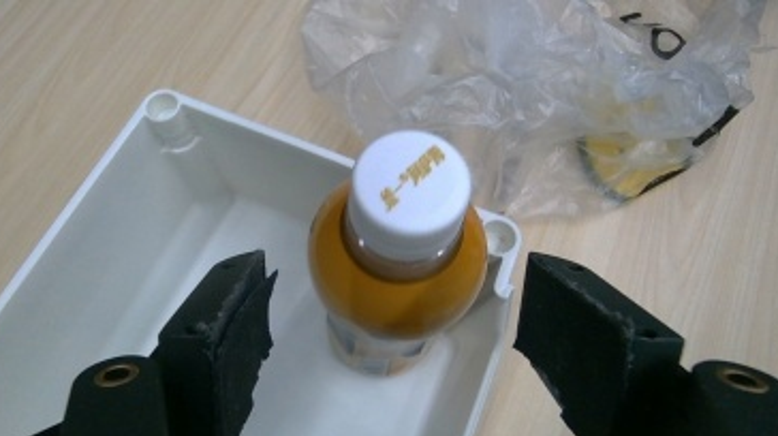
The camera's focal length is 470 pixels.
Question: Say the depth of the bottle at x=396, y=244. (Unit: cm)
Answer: 11.5 cm

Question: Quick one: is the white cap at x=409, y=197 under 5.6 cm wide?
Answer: yes

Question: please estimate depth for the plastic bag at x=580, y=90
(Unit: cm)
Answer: 26.3 cm

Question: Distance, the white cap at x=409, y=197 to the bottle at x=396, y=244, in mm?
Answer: 12 mm

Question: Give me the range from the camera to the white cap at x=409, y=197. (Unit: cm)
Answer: 11.1 cm

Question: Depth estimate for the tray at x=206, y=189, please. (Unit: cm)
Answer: 28.4 cm

